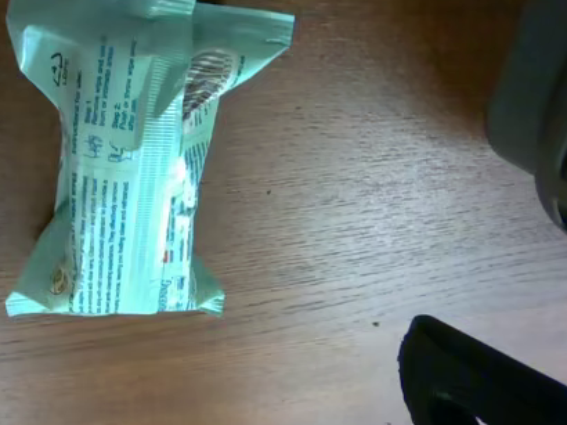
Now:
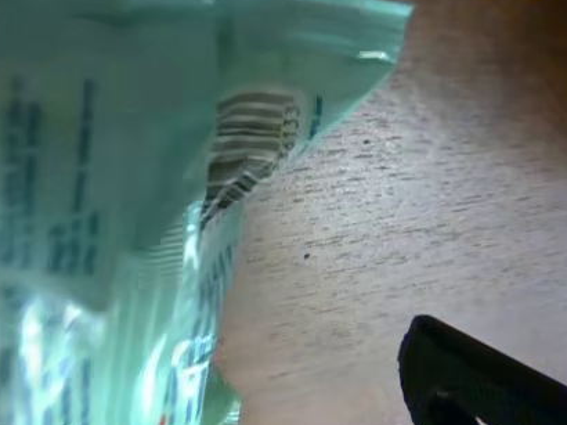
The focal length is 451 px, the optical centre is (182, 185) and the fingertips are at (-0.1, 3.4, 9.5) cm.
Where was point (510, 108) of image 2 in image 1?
[392, 89]
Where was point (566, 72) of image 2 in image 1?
[425, 67]
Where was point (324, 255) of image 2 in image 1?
[281, 193]
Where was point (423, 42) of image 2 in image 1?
[324, 45]
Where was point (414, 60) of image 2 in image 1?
[320, 56]
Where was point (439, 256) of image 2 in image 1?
[369, 204]
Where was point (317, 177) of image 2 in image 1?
[270, 131]
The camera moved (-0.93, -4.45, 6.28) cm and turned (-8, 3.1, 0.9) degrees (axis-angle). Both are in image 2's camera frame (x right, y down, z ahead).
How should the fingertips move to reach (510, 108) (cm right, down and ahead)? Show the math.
In image 1: (392, 89)
Lens distortion: small
Without the rotation = (392, 89) rotated by (8, -3.1, -0.9) degrees = (369, 21)
Disparity in x = 369 − 510 = -141 px
Pixels from centre = 369 − 182 = 187 px
Depth = (focal length × move right − pixels from centre × move ahead) / disparity = (451 × (-0.93) − 187 × 6.28) / (-141) = (-419.43 − 1174.36) / (-141) = -1593.79 / (-141) = 11.3 cm
Right of the camera = (x − centre x) × depth / focal length = (510 − 182) × 11.3 / 451 = 8.2 cm
Down from the camera = (y − centre y) × depth / focal length = (108 − 185) × 11.3 / 451 = -1.9 cm
Offset = (right, down, depth) − fingertips = (8.2, -1.9, 11.3) − (-0.1, 3.4, 9.5) = (8.3, -5.3, 1.8) cm
Would the fingertips close on that exact spot? no
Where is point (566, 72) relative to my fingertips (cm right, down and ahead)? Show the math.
In image 1: (425, 67)
Lens distortion: small
Without the rotation = (425, 67) rotated by (8, -3.1, -0.9) degrees = (403, -3)
Disparity in x = 403 − 566 = -163 px
Pixels from centre = 403 − 182 = 221 px
Depth = (focal length × move right − pixels from centre × move ahead) / disparity = (451 × (-0.93) − 221 × 6.28) / (-163) = (-419.43 − 1387.88) / (-163) = -1807.31 / (-163) = 11.1 cm
Right of the camera ≈ 9.6 cm
Down from the camera ≈ -2.8 cm
Offset = (right, down, depth) − fingertips = (9.6, -2.8, 11.1) − (-0.1, 3.4, 9.5) = (9.7, -6.2, 1.6) cm
Would the fingertips close on that exact spot? no
